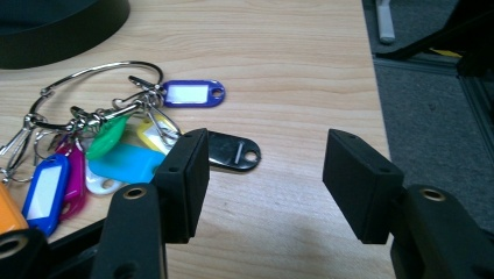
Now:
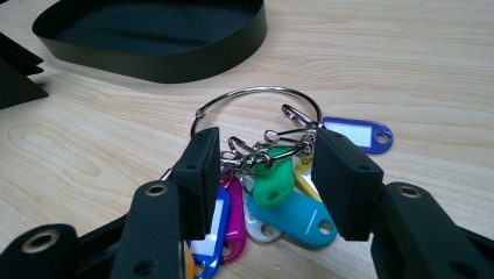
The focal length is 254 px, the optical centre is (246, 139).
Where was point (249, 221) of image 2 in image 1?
[91, 180]
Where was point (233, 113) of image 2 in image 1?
[88, 90]
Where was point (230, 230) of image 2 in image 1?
[69, 191]
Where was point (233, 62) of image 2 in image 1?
[90, 42]
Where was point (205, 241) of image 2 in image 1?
[40, 205]
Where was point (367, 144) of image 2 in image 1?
[204, 100]
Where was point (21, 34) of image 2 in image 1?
out of view
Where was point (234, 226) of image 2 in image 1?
[74, 186]
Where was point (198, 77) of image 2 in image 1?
[52, 59]
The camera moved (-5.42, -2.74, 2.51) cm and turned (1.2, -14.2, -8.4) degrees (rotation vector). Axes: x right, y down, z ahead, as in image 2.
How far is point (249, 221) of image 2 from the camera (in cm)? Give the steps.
Match in image 1: (91, 180)
Lens distortion: small
With the camera's turn undone = (91, 180) rotated by (-1.2, 14.2, 8.4) degrees = (163, 164)
Parallax in x = 163 - 249 = -86 px
Pixels from centre = 163 - 246 = -83 px
Depth = (focal length * move right - pixels from centre * move ahead) / parallax = (254 * (-5.42) - (-83) * 2.51) / (-86) = (-1376.68 - (-208.33)) / (-86) = -1168.35 / (-86) = 13.6 cm
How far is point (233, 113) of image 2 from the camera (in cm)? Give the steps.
Match in image 1: (88, 90)
Lens distortion: small
With the camera's turn undone = (88, 90) rotated by (-1.2, 14.2, 8.4) degrees = (172, 85)
Parallax in x = 172 - 233 = -61 px
Pixels from centre = 172 - 246 = -74 px
Depth = (focal length * move right - pixels from centre * move ahead) / parallax = (254 * (-5.42) - (-74) * 2.51) / (-61) = (-1376.68 - (-185.74)) / (-61) = -1190.94 / (-61) = 19.5 cm
